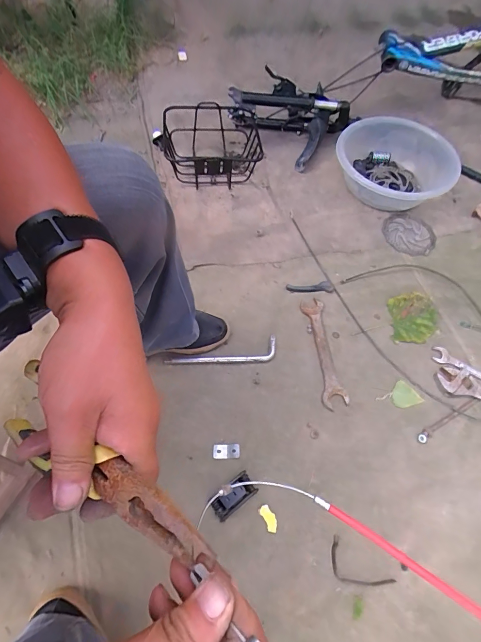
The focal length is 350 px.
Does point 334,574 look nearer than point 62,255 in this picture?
No

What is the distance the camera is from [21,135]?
25.0cm

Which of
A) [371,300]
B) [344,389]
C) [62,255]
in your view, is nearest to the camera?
[62,255]

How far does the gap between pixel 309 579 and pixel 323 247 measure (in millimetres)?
743

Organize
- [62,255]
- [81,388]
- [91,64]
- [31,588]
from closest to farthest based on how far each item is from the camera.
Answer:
[81,388] < [62,255] < [31,588] < [91,64]

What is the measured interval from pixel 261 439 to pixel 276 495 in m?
0.10

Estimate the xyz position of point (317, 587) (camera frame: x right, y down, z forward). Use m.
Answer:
(0.131, 0.454, 0.595)

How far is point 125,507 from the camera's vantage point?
0.683ft

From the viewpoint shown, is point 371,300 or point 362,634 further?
point 371,300

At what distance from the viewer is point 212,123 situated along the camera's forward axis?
112.3cm

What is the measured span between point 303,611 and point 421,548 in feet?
0.76

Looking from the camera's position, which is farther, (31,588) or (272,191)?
(272,191)

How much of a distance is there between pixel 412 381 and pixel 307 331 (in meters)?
0.25

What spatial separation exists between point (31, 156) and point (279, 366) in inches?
24.31

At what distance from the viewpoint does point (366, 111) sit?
1157mm

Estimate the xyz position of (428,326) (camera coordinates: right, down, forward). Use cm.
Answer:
(44.6, 1.2, 82.6)

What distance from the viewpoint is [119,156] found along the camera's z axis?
1.176 feet

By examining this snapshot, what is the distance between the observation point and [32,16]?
130.6cm

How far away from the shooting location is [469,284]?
2.873 ft

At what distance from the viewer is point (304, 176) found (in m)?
1.07

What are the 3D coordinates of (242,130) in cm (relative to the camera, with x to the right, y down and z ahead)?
(0.7, -59.8, 109.5)

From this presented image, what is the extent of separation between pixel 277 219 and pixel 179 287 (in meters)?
0.53

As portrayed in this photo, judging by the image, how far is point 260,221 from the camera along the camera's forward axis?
993 mm
